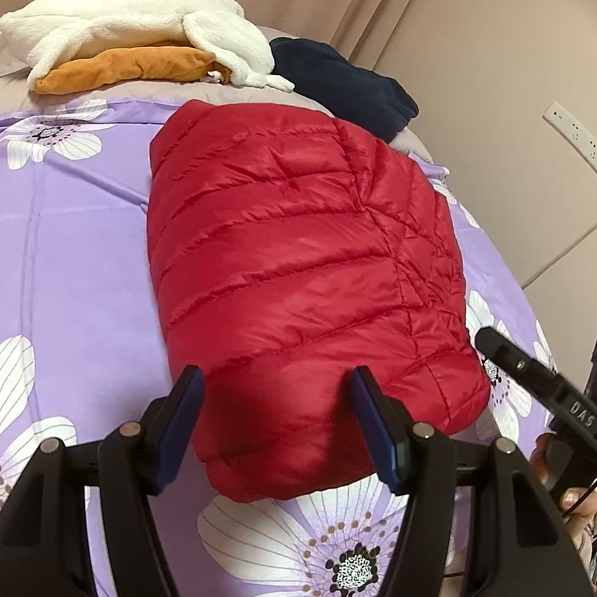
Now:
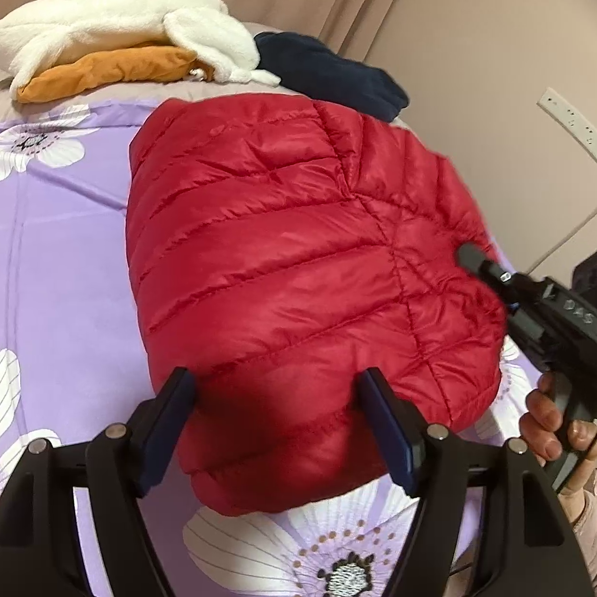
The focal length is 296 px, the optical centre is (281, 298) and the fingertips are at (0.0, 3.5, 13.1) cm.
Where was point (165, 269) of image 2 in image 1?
[187, 266]
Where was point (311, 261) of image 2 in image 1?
[324, 267]
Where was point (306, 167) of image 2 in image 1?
[323, 178]
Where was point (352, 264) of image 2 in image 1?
[361, 271]
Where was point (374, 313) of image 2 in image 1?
[379, 317]
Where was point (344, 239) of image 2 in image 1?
[355, 248]
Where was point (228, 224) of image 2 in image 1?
[248, 226]
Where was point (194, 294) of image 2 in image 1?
[214, 291]
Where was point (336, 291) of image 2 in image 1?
[346, 295]
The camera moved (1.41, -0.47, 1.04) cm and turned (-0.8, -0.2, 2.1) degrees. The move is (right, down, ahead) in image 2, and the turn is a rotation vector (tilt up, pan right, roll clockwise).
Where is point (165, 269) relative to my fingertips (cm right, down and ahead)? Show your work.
In image 1: (187, 266)
Lens distortion: too large to triangulate
Estimated depth ≈ 13.9 cm
Right of the camera ≈ -5.7 cm
Down from the camera ≈ -1.4 cm
From the fingertips = (right, down, depth) − fingertips = (-5.7, -1.4, 13.9) − (0.0, 3.5, 13.1) = (-5.7, -4.9, 0.8) cm
Would the fingertips close on that exact spot? no
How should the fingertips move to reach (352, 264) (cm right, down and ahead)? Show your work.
In image 1: (361, 271)
Lens distortion: too large to triangulate
Estimated depth ≈ 13.5 cm
Right of the camera = (x − centre x) × depth / focal length = (352 − 281) × 13.5 / 296 = 3.2 cm
Down from the camera = (y − centre y) × depth / focal length = (264 − 298) × 13.5 / 296 = -1.6 cm
From the fingertips = (right, down, depth) − fingertips = (3.2, -1.6, 13.5) − (0.0, 3.5, 13.1) = (3.2, -5.1, 0.4) cm
Would the fingertips close on that exact spot? no
